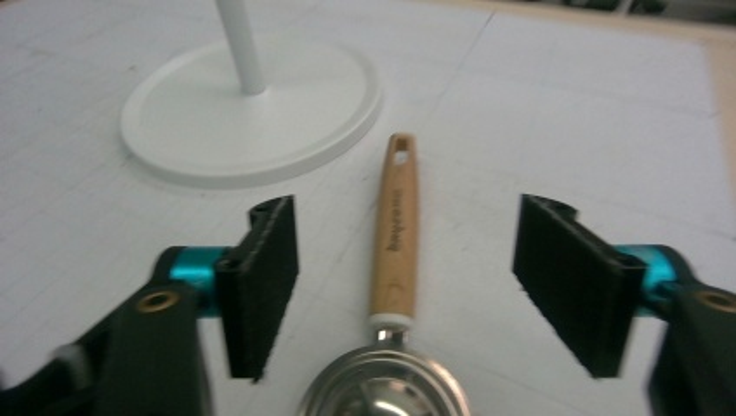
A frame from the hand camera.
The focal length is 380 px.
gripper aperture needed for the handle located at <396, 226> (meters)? 0.021
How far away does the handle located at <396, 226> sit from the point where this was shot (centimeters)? 19.5
